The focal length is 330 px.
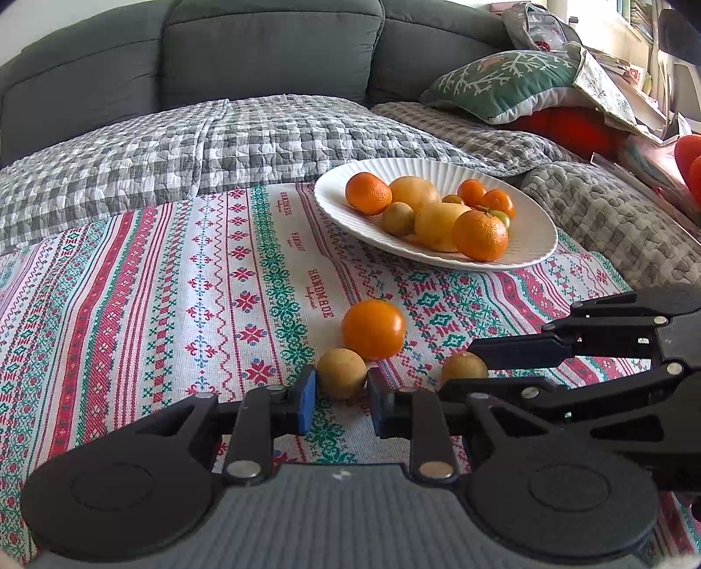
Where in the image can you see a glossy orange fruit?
(374, 328)

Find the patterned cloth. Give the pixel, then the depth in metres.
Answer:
(132, 307), 0.193 metres

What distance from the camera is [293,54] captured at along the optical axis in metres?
0.641

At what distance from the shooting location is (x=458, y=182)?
324 millimetres

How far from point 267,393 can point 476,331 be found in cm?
14.9

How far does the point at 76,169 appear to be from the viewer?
0.284 m

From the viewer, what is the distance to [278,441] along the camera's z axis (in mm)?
140

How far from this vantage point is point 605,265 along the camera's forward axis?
0.821 feet

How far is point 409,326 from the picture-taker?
202 mm

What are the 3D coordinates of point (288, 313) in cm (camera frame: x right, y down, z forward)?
(-3.3, 0.9, 20.4)

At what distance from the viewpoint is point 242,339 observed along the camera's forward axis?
188 mm

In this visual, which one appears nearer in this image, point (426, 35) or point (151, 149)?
point (151, 149)

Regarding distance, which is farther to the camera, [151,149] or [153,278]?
[151,149]

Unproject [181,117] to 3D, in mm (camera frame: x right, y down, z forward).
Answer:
(-315, -362, 517)

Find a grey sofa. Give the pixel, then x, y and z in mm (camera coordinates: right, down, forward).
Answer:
[263, 47], at (-193, -628, 618)

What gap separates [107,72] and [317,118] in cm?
70.9

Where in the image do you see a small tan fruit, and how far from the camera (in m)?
(341, 372), 0.150 m

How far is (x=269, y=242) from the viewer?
0.844 ft

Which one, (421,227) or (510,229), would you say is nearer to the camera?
(421,227)

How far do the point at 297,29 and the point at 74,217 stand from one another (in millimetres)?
709

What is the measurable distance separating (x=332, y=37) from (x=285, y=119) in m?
0.485
